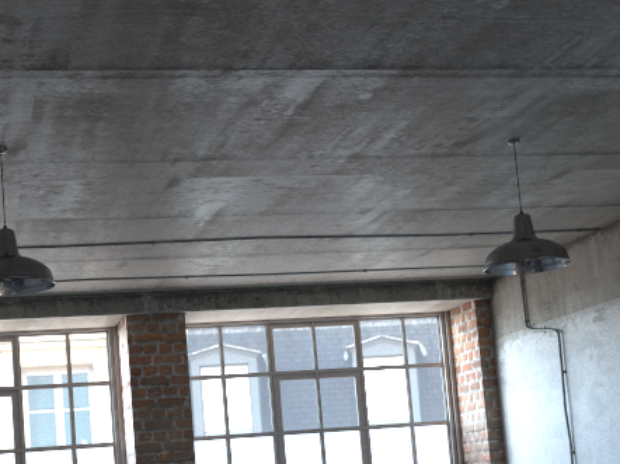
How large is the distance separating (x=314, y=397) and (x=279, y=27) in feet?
28.8

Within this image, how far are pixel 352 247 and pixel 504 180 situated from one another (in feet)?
6.82

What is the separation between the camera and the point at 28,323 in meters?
11.3

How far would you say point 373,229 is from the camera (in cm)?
954

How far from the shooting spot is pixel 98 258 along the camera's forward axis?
9702 mm

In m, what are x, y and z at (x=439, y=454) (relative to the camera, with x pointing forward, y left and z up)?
(12.71, -1.33, -2.29)

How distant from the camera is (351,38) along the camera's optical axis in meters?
4.19

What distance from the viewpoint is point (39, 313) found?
36.4ft

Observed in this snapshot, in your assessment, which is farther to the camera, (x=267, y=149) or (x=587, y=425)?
(x=587, y=425)

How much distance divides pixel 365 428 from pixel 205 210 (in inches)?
188

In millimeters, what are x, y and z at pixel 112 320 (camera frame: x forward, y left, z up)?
(11597, 1854, -827)

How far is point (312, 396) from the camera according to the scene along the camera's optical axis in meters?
12.5

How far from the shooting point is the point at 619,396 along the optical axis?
32.8 feet

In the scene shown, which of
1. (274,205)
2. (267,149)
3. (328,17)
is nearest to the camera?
(328,17)

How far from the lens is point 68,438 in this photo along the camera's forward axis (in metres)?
11.8

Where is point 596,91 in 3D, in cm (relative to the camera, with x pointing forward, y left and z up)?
(665, -148, 72)

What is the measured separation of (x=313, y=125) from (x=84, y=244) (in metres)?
3.00

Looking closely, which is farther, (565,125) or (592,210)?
(592,210)

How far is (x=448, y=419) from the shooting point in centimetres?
1279

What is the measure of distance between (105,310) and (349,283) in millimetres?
2349

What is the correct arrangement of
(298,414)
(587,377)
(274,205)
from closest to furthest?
(274,205), (587,377), (298,414)

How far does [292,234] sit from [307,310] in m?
2.68

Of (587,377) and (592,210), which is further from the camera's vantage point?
(587,377)
